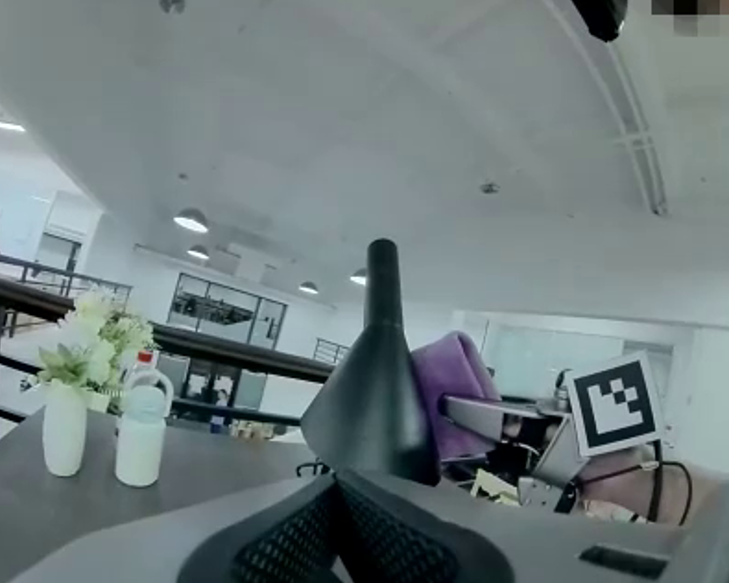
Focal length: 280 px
Where in the image do you see the cloth, and how far from the camera (in centimetres)? Answer in JSON.
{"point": [442, 364], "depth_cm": 27}
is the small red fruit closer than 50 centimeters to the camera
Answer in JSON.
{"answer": null}
Please give distance of point [312, 305] from point [523, 249]. (in centimetres) Answer in JSON.
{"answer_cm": 567}
Depth reading at the lamp @ [375, 384] in centimetres? Answer in JSON.
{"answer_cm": 24}
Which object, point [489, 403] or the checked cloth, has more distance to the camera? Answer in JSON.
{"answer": null}
please estimate depth for point [211, 320]
(in centimetres) Answer in JSON.
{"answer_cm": 623}
